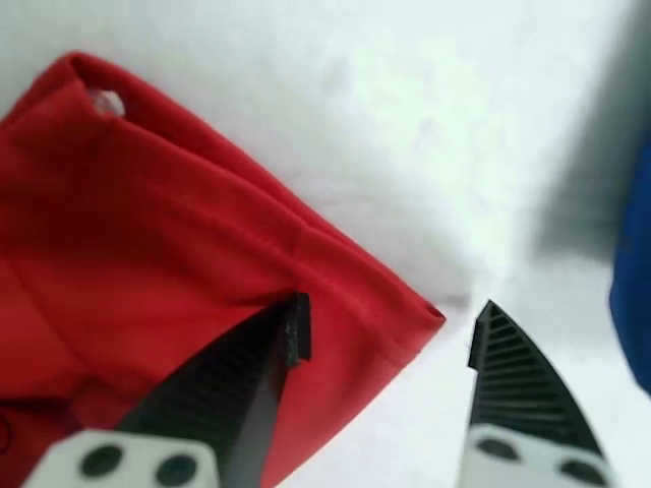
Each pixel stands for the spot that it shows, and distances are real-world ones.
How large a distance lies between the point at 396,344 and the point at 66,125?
88 millimetres

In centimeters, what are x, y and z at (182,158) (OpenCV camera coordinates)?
(-3.2, -1.8, 9.5)

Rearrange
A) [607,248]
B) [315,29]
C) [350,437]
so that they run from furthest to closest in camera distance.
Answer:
[350,437]
[607,248]
[315,29]

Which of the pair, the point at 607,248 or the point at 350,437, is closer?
the point at 607,248

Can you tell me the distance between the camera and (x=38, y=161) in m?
0.094

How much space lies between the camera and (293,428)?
5.46 inches

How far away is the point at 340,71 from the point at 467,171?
0.035 m

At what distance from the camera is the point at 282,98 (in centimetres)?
9.4

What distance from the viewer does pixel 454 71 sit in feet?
0.295

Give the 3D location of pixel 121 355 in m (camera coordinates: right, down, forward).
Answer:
(-0.058, 0.030, 0.126)

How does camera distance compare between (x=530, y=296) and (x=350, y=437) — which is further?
(x=350, y=437)

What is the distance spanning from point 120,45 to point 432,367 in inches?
4.46

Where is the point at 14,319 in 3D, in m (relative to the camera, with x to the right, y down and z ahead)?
(-0.083, 0.020, 0.119)

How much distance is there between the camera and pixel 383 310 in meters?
0.115

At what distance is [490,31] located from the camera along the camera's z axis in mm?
86

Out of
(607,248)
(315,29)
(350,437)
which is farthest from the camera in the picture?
(350,437)

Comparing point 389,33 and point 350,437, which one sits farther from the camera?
point 350,437

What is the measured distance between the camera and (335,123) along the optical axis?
9.6cm

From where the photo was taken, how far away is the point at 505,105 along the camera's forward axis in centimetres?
9.3

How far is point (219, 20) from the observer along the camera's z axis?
3.39 inches

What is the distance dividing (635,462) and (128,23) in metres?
0.200

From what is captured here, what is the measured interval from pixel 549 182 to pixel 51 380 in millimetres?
142

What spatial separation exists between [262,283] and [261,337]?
1.3 cm
